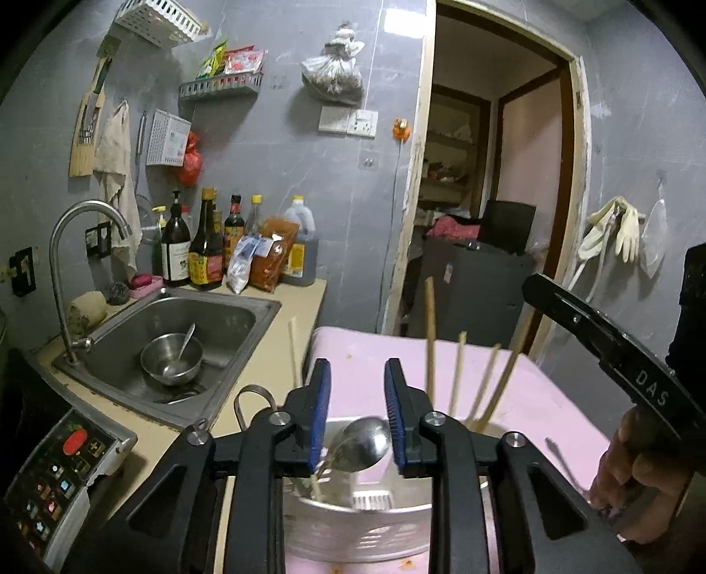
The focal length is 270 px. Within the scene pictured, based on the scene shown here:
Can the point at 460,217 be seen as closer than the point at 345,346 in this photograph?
No

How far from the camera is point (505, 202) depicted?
1391mm

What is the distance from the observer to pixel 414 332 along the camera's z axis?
176.1cm

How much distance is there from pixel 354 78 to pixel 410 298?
1.481 metres

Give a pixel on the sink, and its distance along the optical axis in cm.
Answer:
[246,309], 58.1 cm

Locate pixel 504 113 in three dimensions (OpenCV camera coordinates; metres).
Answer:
(1.139, -1.405, 1.473)

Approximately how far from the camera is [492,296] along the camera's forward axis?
1.267 metres

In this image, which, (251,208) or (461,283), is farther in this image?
(461,283)

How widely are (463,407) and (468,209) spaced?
1.959 meters

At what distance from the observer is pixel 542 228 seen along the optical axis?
3.800 feet

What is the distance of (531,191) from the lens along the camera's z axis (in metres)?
1.265

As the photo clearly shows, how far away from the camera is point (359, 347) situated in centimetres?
48.3

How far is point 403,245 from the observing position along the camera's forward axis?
82.7 cm

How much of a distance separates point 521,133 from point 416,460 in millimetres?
2008

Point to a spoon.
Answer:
(361, 443)

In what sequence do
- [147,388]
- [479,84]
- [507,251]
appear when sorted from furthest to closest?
[479,84] > [507,251] > [147,388]

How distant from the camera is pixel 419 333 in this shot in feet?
5.494

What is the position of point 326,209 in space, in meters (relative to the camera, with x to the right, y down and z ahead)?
(-0.084, -0.265, 0.774)

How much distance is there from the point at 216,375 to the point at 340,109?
0.799 m
